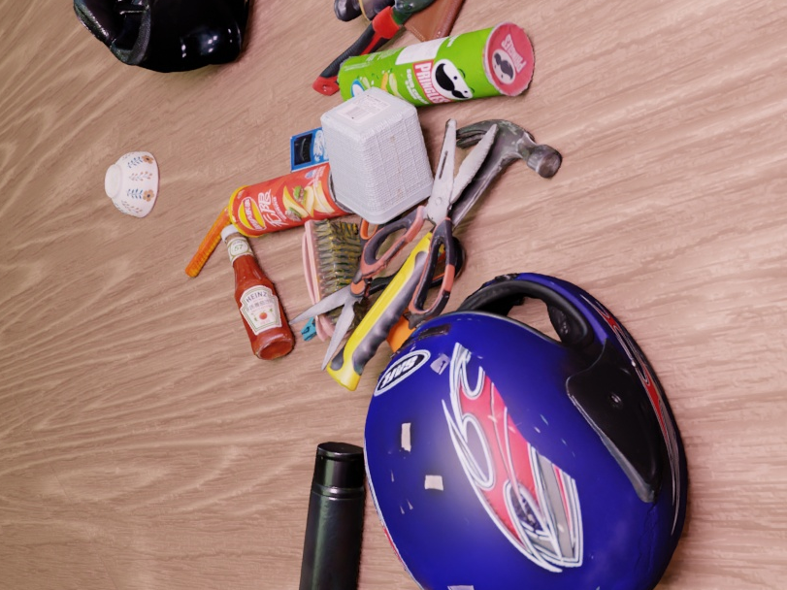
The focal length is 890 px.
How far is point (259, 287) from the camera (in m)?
1.18
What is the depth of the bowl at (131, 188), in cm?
151.9
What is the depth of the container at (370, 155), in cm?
96.8
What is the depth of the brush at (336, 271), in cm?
107.7
